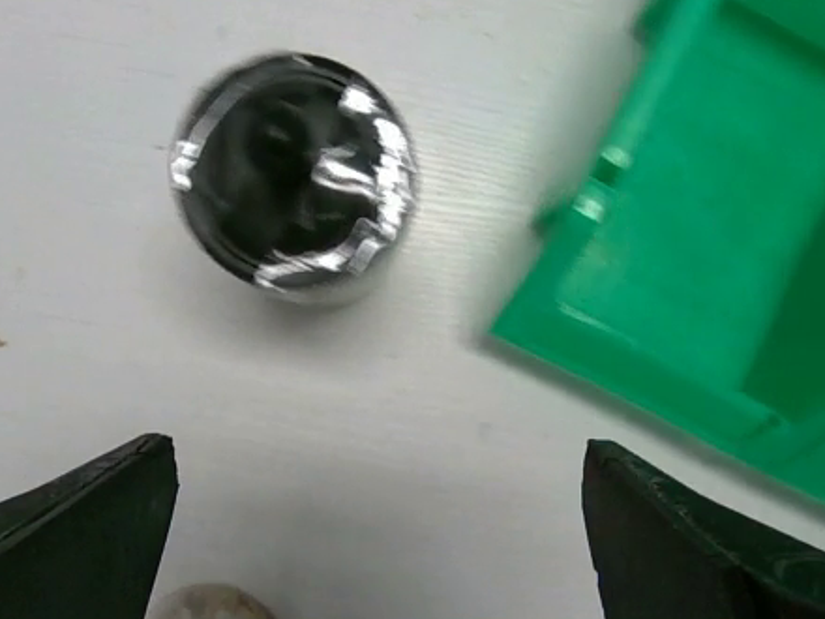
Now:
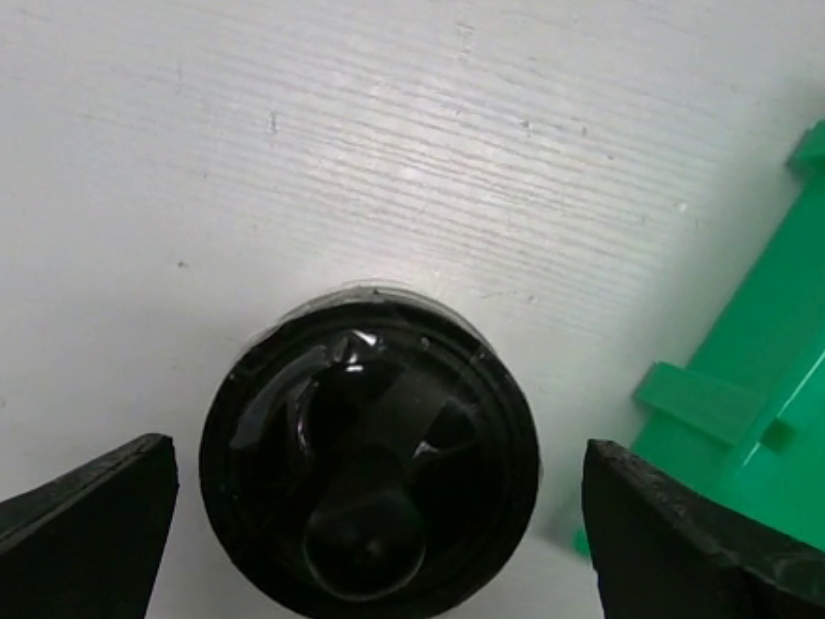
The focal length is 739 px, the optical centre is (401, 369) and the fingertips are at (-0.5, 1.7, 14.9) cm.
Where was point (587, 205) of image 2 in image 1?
[475, 75]
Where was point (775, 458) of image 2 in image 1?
[606, 186]
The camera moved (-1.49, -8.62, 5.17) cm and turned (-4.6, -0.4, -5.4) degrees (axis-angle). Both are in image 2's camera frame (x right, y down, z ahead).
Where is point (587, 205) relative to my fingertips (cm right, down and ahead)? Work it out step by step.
In image 1: (475, 75)
Lens distortion: small
With the camera's turn undone = (475, 75) rotated by (4.6, 0.4, 5.4) degrees = (514, 13)
Parallax in y = 13 − 205 = -192 px
Pixels from centre = 13 − 369 = -356 px
Depth = (focal length × move down − pixels from centre × move ahead) / parallax = (739 × (-8.62) − (-356) × 5.17) / (-192) = (-6370.18 − (-1840.52)) / (-192) = -4529.66 / (-192) = 23.6 cm
Right of the camera = (x − centre x) × depth / focal length = (587 − 401) × 23.6 / 739 = 5.9 cm
Down from the camera = (y − centre y) × depth / focal length = (205 − 369) × 23.6 / 739 = -5.2 cm
Offset = (right, down, depth) − fingertips = (5.9, -5.2, 23.6) − (-0.5, 1.7, 14.9) = (6.4, -6.9, 8.7) cm
Is that point where the fingertips would close? no
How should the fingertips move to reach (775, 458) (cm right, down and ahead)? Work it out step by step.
In image 1: (606, 186)
Lens distortion: small
With the camera's turn undone = (606, 186) rotated by (4.6, 0.4, 5.4) degrees = (636, 142)
Parallax in y = 142 − 458 = -316 px
Pixels from centre = 142 − 369 = -227 px
Depth = (focal length × move down − pixels from centre × move ahead) / parallax = (739 × (-8.62) − (-227) × 5.17) / (-316) = (-6370.18 − (-1173.59)) / (-316) = -5196.59 / (-316) = 16.4 cm
Right of the camera = (x − centre x) × depth / focal length = (775 − 401) × 16.4 / 739 = 8.3 cm
Down from the camera = (y − centre y) × depth / focal length = (458 − 369) × 16.4 / 739 = 2.0 cm
Offset = (right, down, depth) − fingertips = (8.3, 2.0, 16.4) − (-0.5, 1.7, 14.9) = (8.8, 0.3, 1.5) cm
Is that point where the fingertips would close? no
